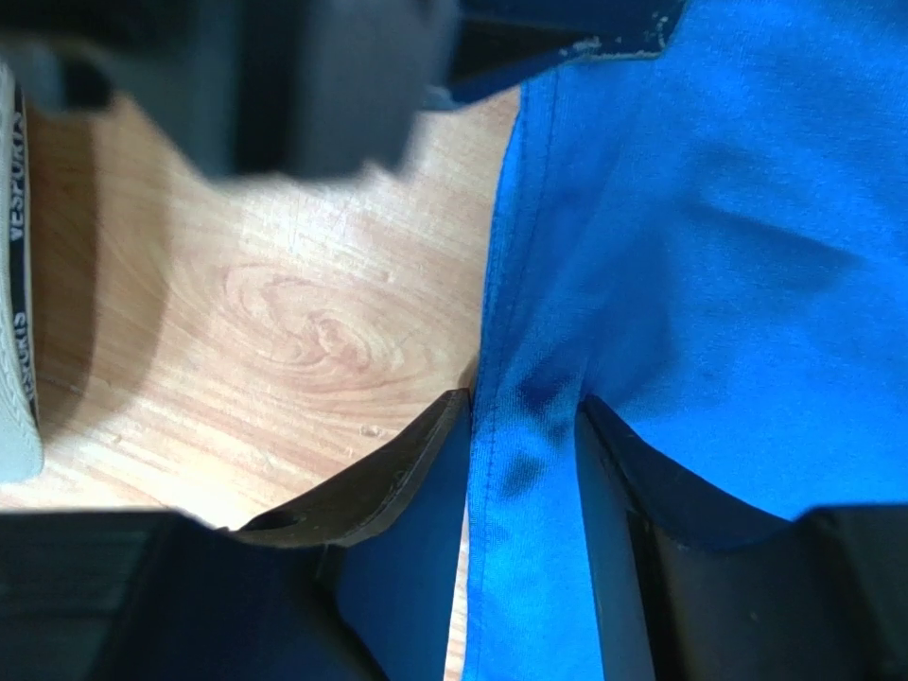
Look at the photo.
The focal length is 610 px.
(1) How far to the left or right of where the gripper is pointing is the napkin at pixel x=853, y=254 (meters)? Positive means left.
Solution: -0.07
